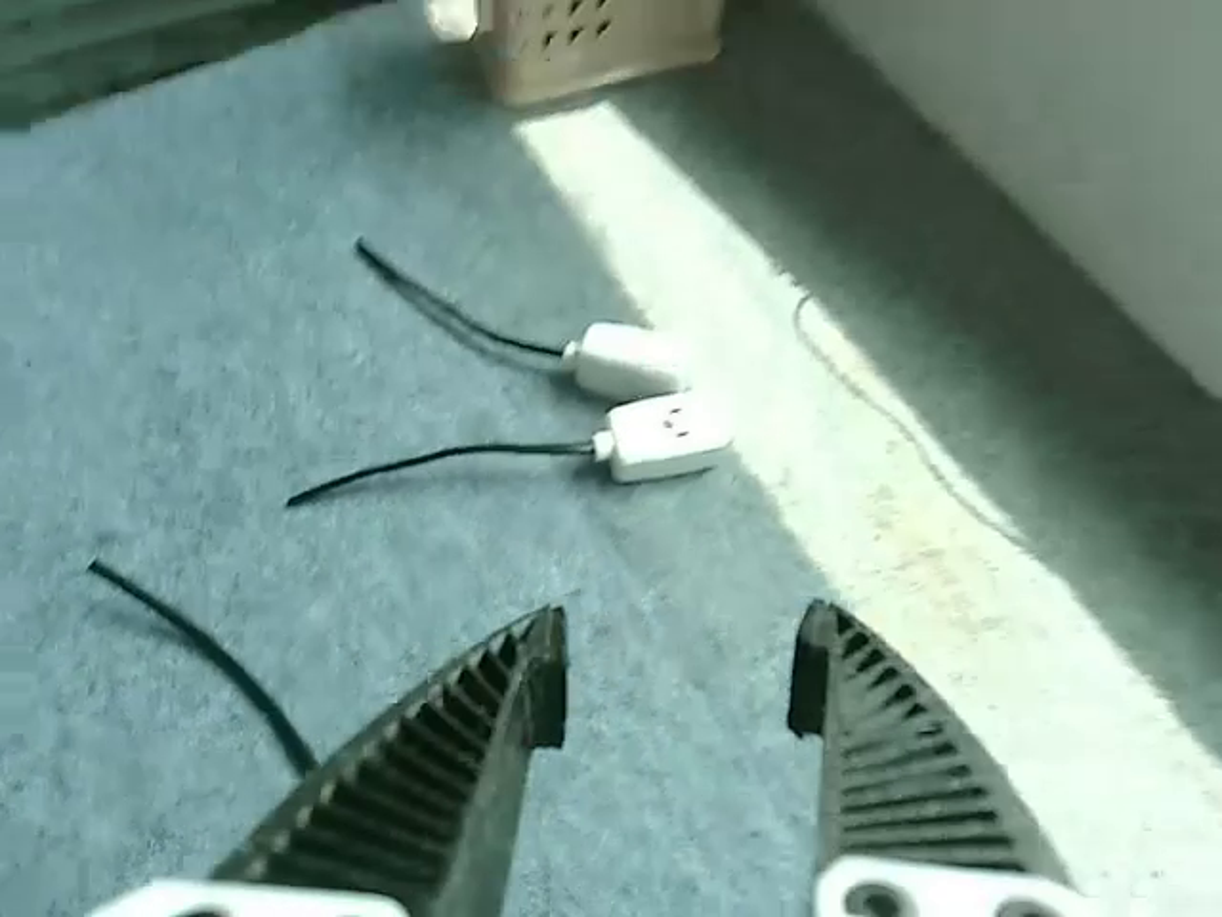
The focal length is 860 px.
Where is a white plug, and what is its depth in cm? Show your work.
Pixel: (617, 362)
Opposite edges: (562, 362), (684, 362)
Size in pixels = 684 − 562 = 122 px
Actual size ≈ 5.5 cm
Distance = focal length × actual size / size in pixels = 860 × 5.5 / 122 = 38.8 cm
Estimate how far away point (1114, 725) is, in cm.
33.0
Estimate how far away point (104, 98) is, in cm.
44.6
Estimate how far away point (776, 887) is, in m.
0.30
